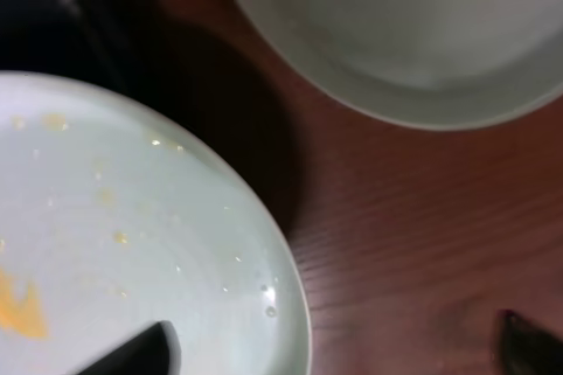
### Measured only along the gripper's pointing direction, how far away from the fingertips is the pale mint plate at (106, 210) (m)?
approximately 0.07 m

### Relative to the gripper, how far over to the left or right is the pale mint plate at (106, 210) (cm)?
9 cm left

